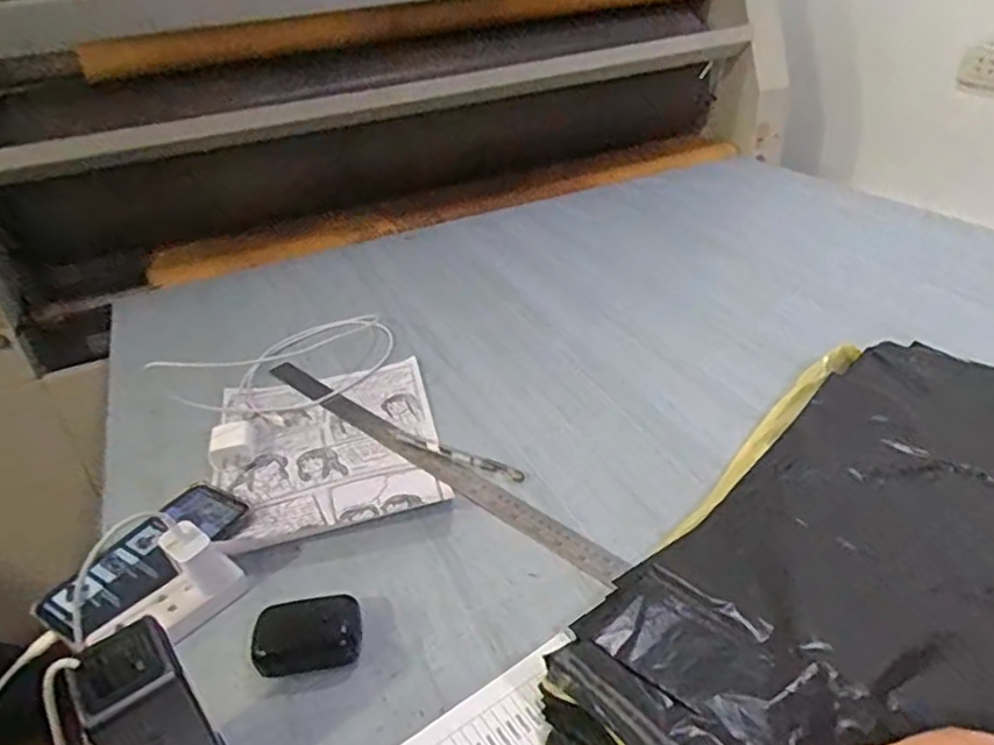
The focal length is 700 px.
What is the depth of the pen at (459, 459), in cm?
70.5
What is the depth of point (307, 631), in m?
0.505
